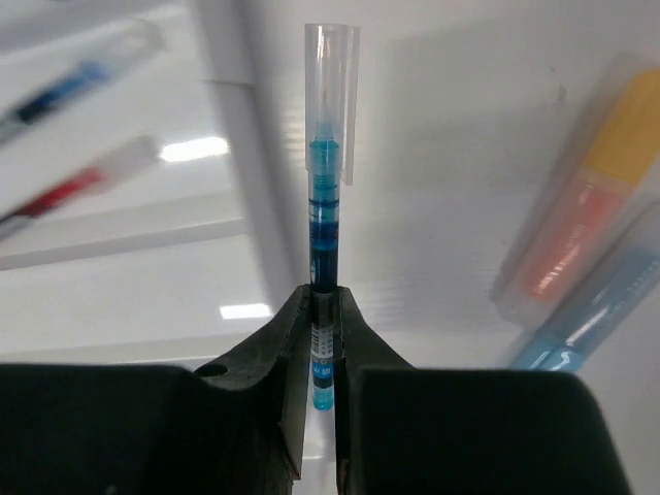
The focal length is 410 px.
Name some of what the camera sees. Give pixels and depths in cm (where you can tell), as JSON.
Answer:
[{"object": "pen", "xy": [323, 217], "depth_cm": 12.0}, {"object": "small white label", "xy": [322, 349]}]

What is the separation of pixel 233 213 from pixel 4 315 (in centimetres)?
17.2

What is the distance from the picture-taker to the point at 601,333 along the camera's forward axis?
19.0 cm

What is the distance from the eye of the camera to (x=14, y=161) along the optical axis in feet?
0.690

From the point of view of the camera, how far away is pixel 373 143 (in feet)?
0.603

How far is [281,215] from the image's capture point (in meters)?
0.202

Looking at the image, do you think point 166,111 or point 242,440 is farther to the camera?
point 166,111

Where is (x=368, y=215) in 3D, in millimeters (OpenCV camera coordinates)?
(14, -14, 195)

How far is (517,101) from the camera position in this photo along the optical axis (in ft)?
0.557

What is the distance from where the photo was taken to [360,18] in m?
0.168

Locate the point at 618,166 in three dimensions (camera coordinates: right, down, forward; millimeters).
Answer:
(110, -31, 157)

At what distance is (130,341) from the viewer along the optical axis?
0.240 meters

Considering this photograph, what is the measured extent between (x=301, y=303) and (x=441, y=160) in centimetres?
10.0

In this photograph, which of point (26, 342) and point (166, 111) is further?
point (26, 342)

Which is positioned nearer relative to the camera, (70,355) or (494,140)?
(494,140)

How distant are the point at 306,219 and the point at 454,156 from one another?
75 millimetres

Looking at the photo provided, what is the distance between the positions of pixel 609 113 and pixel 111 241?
9.72 inches

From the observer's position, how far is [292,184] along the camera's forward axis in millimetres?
196
